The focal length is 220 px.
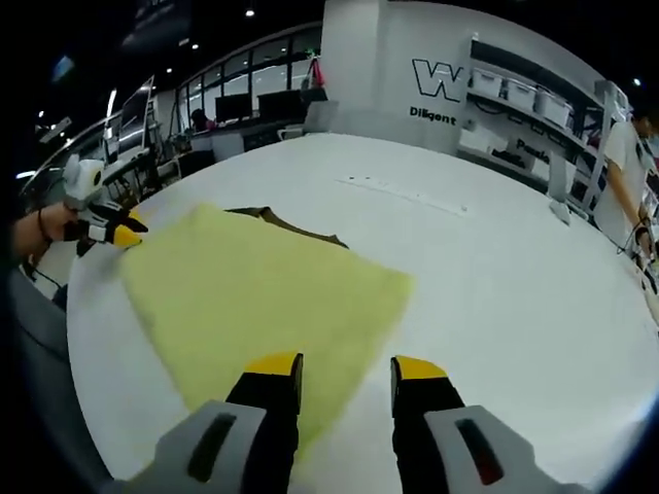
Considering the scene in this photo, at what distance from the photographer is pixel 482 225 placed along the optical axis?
1.011ft

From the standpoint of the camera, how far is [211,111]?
11.721ft

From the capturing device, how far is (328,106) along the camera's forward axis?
1.784 m

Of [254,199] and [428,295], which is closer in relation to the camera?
[428,295]

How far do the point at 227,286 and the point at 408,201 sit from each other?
0.306 m

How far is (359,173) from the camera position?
1.486ft

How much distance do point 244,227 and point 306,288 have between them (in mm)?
142

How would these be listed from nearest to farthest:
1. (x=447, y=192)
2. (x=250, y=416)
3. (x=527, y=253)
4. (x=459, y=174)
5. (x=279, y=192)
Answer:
1. (x=250, y=416)
2. (x=527, y=253)
3. (x=279, y=192)
4. (x=447, y=192)
5. (x=459, y=174)

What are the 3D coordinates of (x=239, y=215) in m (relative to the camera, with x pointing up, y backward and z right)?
(0.062, -0.293, -0.153)

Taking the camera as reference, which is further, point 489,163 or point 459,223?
point 489,163

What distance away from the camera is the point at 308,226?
27.8 centimetres

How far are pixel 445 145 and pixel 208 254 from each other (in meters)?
2.578

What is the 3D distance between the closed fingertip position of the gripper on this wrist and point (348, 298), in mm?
59

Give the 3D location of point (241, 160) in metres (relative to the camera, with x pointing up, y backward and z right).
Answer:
(0.303, -0.574, -0.313)

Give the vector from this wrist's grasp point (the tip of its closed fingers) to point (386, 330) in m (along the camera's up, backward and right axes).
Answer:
(-0.003, -0.036, 0.024)

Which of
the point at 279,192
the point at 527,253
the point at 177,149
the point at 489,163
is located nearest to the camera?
the point at 527,253

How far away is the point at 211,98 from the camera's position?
11.054ft

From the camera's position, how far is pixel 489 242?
27.1 cm

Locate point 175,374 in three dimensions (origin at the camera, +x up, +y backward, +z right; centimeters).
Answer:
(-9.2, -11.4, -13.1)

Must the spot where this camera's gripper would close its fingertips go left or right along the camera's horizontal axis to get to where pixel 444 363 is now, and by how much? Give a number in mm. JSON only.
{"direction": "right", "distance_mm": 67}

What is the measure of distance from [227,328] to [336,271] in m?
0.114

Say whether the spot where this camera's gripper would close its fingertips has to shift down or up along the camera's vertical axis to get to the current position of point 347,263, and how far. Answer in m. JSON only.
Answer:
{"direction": "up", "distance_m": 0.049}

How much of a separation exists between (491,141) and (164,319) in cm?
229.4

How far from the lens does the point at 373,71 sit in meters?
1.678

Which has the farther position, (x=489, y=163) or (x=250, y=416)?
(x=489, y=163)

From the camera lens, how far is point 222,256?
220 mm

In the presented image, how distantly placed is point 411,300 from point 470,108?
253.9 cm
